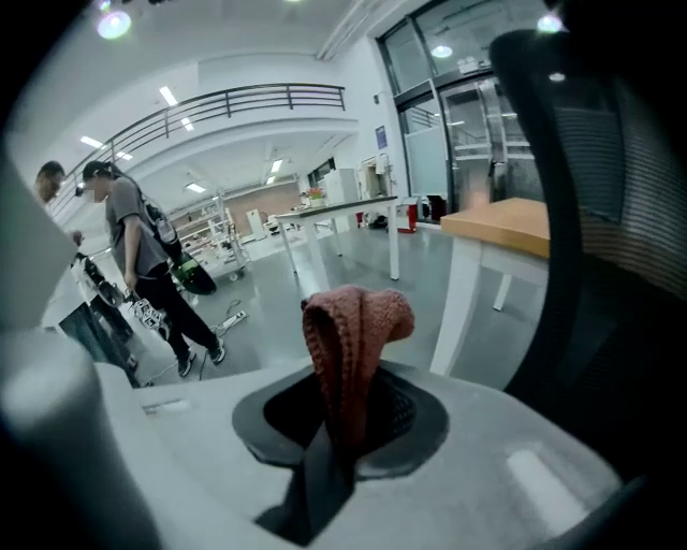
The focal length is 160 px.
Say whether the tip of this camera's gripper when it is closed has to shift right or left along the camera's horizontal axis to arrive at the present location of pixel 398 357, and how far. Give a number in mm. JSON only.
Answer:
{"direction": "right", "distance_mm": 305}

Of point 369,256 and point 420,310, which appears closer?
point 420,310

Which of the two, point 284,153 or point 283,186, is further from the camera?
point 283,186

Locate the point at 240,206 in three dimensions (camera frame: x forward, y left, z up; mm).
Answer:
(5830, 4346, 3042)

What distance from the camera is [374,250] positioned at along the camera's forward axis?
2327mm

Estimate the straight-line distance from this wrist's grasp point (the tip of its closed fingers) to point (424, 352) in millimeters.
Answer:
911

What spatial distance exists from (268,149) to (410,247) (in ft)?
13.002

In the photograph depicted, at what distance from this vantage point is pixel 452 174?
214.2 cm

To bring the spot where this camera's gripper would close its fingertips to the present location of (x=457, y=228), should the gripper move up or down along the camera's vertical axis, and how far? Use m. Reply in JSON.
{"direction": "up", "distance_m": 0.134}

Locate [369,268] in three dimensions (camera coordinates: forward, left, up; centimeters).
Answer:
(186.1, -28.7, 13.1)

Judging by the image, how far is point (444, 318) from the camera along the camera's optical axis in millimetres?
331

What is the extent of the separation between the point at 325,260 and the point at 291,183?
629.4 centimetres

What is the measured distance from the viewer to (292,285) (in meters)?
1.827

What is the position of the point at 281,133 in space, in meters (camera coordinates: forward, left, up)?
(2.407, 1.214, 2.806)

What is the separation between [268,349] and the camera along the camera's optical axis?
3.363 feet

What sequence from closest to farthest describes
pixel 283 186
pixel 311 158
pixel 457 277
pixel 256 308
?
pixel 457 277, pixel 256 308, pixel 311 158, pixel 283 186

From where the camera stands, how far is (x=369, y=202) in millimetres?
1071

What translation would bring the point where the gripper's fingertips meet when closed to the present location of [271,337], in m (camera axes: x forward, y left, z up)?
(1.017, 0.545, -0.384)

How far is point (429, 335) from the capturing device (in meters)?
0.906

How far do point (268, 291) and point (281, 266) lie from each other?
0.742 meters

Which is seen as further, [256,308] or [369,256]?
[369,256]

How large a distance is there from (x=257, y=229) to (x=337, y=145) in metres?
4.763

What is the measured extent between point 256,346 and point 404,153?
12.530 ft

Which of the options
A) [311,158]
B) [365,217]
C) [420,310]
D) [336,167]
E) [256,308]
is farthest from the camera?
[311,158]

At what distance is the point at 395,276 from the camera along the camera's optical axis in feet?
4.937

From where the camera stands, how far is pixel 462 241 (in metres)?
0.235

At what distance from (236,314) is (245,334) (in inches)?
16.16
